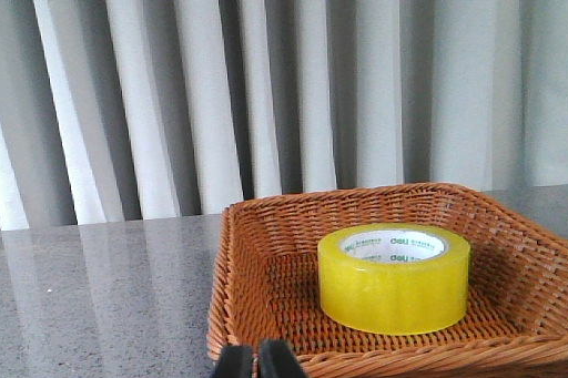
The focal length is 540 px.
the tape physical width: 106 millimeters.
farther from camera (the tape vs the brown wicker basket): The tape.
spatial distance the brown wicker basket @ x=528, y=363 to the tape @ x=391, y=277: 126 millimeters.
